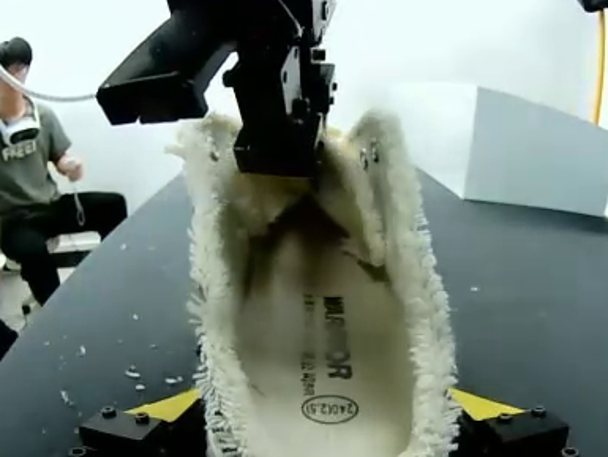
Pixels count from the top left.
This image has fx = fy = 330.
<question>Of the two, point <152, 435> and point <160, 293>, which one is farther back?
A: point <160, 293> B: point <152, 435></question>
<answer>A: point <160, 293></answer>
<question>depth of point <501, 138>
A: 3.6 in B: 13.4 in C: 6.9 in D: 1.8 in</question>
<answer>B: 13.4 in</answer>
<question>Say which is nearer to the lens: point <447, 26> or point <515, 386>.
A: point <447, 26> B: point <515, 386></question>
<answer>B: point <515, 386></answer>
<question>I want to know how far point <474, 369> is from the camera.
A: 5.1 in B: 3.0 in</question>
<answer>A: 5.1 in</answer>
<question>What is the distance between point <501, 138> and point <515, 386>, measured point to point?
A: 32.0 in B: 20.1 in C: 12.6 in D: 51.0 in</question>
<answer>C: 12.6 in</answer>
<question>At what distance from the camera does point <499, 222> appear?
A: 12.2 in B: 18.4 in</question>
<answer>A: 12.2 in</answer>
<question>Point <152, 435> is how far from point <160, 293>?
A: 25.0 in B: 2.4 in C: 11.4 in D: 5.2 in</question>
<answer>D: 5.2 in</answer>
